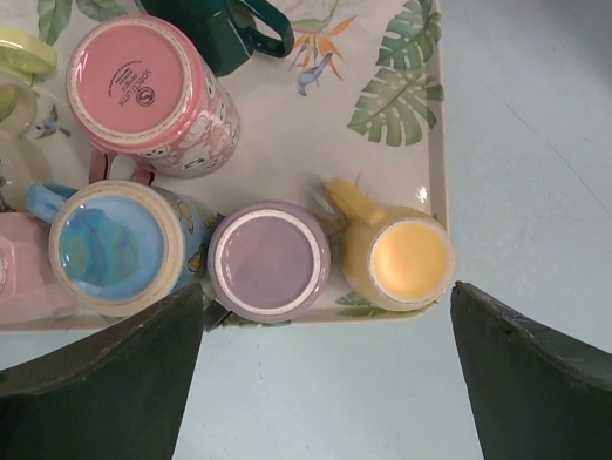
Q: Is the spot at pixel x=335, y=450 more distant from the camera than 80 cm? Answer yes or no.
A: No
Q: Guess how far the spot at pixel x=396, y=274 is from the lens. Round it.
A: Approximately 29 cm
Q: Checking: how far is the spot at pixel x=299, y=106 from the spot at pixel x=396, y=274? Round it.
A: Approximately 18 cm
